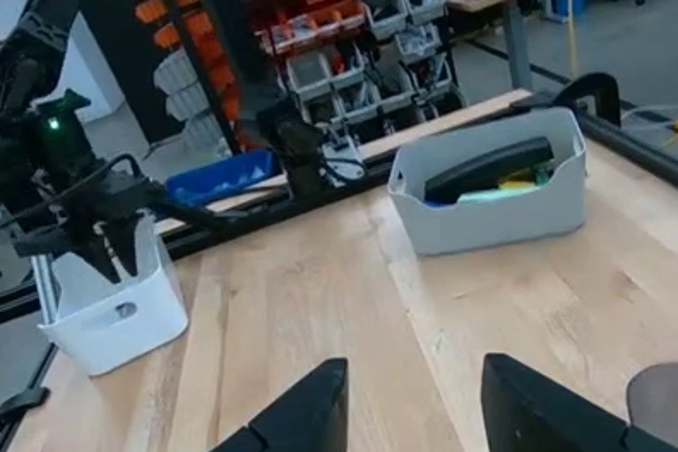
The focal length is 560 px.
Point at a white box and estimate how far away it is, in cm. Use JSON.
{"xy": [120, 319], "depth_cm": 57.7}
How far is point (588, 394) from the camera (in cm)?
38.8
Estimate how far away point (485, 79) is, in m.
3.64
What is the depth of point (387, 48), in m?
2.30
